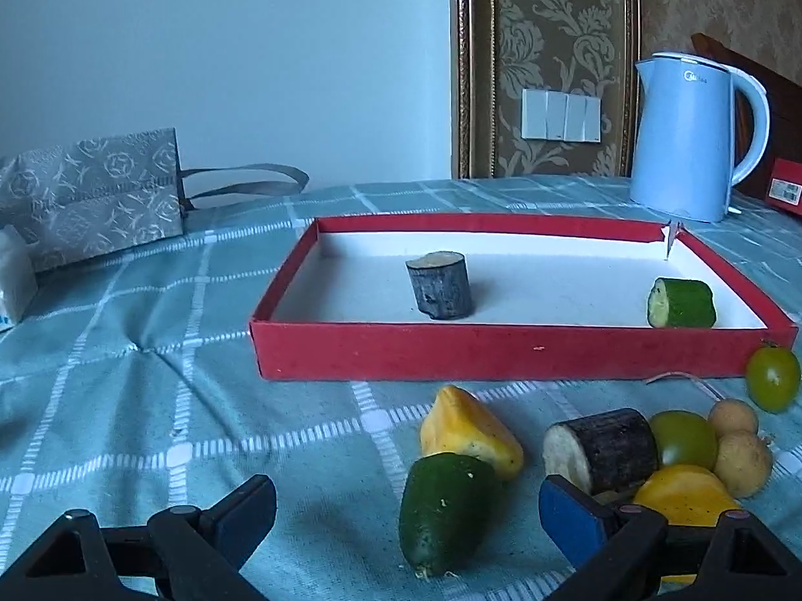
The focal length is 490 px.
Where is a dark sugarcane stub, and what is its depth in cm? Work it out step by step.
Location: (440, 285)
Edge pixels: (413, 291), (468, 281)
Size in the image = sqrt((468 - 413)^2 + (291 - 281)^2) = 56 px
Real size: about 3.4 cm
Depth = focal length * real size / size in the image = 490 * 3.4 / 56 = 29.8 cm
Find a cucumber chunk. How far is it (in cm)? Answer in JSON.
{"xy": [681, 303], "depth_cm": 26.8}
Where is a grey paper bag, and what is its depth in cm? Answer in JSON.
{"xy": [90, 195], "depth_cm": 40.1}
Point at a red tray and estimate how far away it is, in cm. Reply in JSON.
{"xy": [518, 360], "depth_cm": 23.3}
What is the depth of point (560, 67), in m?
0.708
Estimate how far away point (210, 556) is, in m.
0.078
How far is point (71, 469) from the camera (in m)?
0.183
